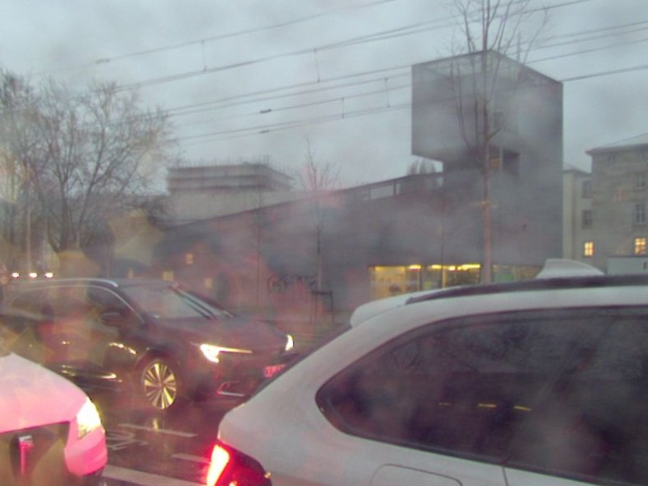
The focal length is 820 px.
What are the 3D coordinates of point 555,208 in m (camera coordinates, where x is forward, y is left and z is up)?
(49.82, -13.50, 1.96)

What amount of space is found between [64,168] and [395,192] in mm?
35028

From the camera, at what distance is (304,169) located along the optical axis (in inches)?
1020

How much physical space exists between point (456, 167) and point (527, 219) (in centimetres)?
498

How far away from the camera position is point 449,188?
4460 cm

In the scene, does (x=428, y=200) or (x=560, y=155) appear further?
(x=560, y=155)

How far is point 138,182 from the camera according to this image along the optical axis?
78.4m

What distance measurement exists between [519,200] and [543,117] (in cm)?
578

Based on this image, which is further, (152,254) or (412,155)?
(152,254)

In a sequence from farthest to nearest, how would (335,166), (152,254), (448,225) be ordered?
(152,254)
(448,225)
(335,166)

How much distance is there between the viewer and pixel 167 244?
58.2 meters

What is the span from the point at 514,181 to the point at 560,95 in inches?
330

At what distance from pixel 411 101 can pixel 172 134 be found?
122ft

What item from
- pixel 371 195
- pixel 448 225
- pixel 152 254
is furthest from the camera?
pixel 152 254

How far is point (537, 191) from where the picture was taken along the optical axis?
4789 cm

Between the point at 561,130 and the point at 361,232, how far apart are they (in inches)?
533

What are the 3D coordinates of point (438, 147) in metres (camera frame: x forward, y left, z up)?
(45.14, -6.07, 5.00)

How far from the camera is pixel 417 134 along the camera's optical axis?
45954mm

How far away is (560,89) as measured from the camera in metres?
50.8

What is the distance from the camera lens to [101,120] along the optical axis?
77420 millimetres

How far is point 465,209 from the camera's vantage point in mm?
44088

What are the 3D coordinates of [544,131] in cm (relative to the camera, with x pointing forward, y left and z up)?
(4881, -1251, 619)
